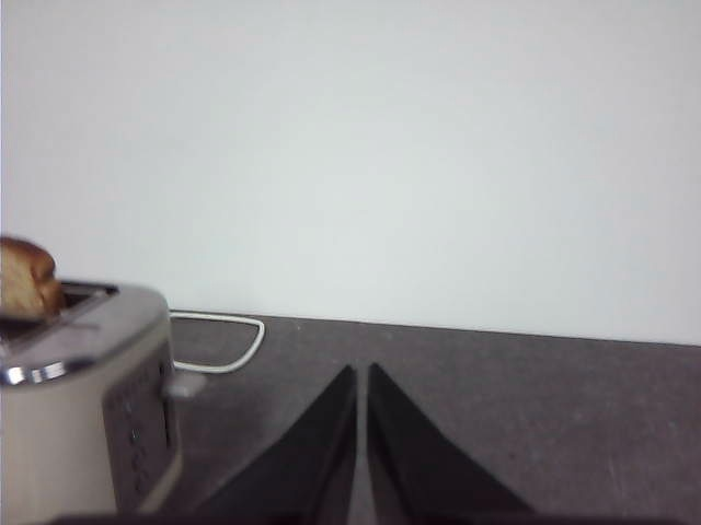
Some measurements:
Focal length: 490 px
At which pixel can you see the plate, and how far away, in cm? plate not found
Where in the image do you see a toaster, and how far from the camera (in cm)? (89, 406), 30 cm
